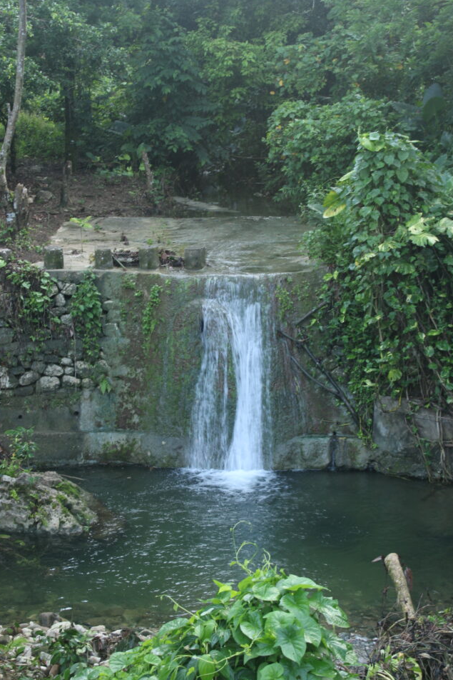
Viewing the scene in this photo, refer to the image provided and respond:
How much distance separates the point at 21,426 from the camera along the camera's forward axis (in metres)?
9.78

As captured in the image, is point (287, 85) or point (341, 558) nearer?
point (341, 558)

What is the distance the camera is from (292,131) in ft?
41.4

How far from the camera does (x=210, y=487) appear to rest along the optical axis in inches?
367

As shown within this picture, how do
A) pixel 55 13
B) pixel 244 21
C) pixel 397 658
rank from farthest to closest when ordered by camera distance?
pixel 244 21 > pixel 55 13 > pixel 397 658

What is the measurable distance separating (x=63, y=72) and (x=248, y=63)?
13.2 ft

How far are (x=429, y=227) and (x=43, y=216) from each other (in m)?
8.01

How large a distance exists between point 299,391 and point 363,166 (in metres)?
3.07

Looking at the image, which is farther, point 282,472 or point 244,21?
point 244,21

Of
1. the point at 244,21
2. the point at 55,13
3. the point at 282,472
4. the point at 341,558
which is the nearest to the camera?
the point at 341,558

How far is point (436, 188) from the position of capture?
9.09 metres

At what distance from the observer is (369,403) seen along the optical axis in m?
9.70

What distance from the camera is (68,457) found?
33.3ft

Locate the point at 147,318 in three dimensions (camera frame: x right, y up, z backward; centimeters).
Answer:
(-109, 29, -1025)

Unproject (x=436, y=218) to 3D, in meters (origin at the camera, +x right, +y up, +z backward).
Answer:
(2.52, 1.45, -8.92)

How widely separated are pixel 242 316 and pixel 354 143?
3887 mm

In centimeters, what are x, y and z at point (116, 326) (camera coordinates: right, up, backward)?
(-153, 19, -1035)

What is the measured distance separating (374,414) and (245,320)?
2155 millimetres

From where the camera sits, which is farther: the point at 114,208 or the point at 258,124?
the point at 258,124

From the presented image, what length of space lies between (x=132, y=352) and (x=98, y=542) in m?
3.19

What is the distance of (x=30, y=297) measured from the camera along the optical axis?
33.1 feet

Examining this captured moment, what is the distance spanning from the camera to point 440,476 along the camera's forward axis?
9286 mm

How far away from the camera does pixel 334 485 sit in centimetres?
931
